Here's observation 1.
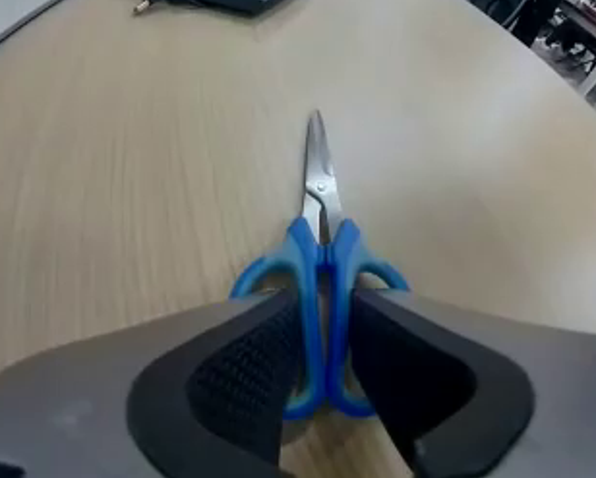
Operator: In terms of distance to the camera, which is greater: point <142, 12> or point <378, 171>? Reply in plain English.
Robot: I'd go with point <142, 12>.
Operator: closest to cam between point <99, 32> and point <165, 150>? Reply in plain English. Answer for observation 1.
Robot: Should be point <165, 150>.
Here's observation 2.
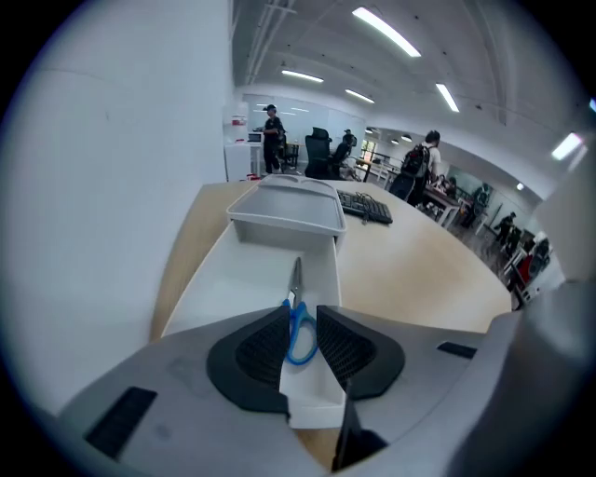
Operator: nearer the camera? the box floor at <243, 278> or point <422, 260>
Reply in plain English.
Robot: The box floor at <243, 278> is in front.
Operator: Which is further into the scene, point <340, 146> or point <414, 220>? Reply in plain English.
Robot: Probably point <340, 146>.
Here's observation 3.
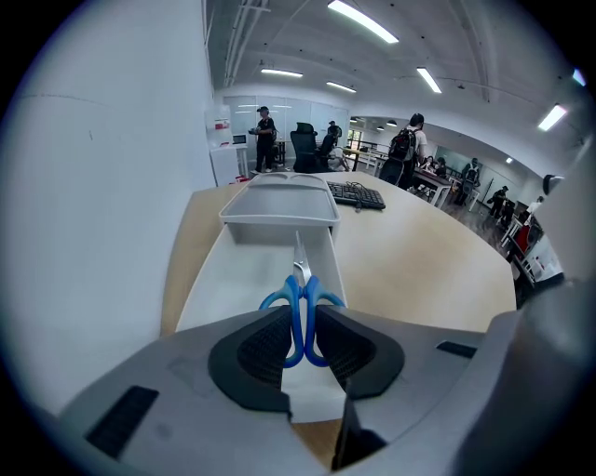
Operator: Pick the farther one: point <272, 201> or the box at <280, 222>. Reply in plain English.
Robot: point <272, 201>
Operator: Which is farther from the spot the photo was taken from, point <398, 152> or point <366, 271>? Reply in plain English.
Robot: It's point <398, 152>.
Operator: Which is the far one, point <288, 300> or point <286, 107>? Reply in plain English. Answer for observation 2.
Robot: Point <286, 107>, I'd say.
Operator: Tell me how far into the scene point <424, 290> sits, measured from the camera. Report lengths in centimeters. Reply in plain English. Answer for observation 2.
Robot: Point <424, 290> sits about 22.8 cm away.
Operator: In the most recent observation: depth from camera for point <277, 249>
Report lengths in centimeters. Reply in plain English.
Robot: 24.4 cm from the camera.
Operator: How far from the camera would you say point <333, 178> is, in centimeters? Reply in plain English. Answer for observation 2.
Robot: It's 202.8 cm away.
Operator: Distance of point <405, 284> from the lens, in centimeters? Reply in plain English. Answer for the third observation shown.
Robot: That's 21.2 cm.
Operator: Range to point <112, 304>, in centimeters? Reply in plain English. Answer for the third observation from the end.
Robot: Around 10.7 cm.
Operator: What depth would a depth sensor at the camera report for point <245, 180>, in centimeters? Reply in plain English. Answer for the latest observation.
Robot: Approximately 133.8 cm.
